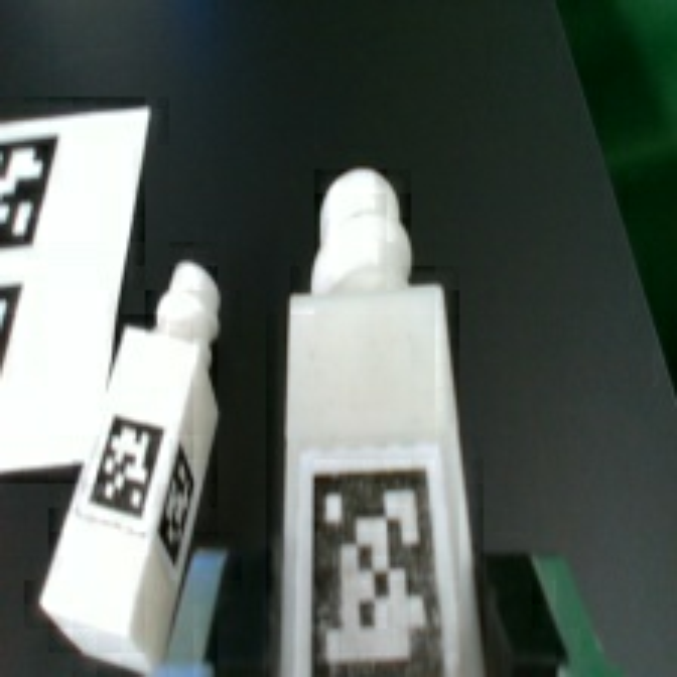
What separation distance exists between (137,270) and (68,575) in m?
0.097

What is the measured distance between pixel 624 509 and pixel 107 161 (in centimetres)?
25.9

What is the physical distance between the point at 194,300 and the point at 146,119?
0.346 ft

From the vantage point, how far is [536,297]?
220 millimetres

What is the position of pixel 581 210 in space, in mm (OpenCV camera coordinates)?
(118, -34, 237)

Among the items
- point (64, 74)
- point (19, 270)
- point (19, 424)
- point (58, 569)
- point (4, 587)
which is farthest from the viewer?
point (64, 74)

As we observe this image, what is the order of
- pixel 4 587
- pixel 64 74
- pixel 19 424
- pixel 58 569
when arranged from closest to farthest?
pixel 58 569, pixel 4 587, pixel 19 424, pixel 64 74

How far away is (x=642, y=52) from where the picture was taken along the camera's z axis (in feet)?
1.686

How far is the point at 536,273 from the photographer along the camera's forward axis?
0.224 meters

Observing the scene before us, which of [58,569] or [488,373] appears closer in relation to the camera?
[58,569]

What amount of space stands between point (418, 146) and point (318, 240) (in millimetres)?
64

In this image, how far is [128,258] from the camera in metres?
0.232

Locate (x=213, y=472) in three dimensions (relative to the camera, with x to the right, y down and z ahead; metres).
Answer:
(-0.053, 0.032, 0.193)

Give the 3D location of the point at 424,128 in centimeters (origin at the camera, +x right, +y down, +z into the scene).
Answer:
(4.4, -6.2, 25.9)

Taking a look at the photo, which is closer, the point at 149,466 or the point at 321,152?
the point at 149,466

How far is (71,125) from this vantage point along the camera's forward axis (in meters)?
0.265

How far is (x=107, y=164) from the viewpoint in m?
0.253

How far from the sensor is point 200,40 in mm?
288

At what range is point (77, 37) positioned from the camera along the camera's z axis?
0.957 feet

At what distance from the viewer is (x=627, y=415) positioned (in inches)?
7.81

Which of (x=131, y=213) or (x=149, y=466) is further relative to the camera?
(x=131, y=213)

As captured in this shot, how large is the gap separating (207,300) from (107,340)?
0.175ft

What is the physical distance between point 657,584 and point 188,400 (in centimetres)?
17.5
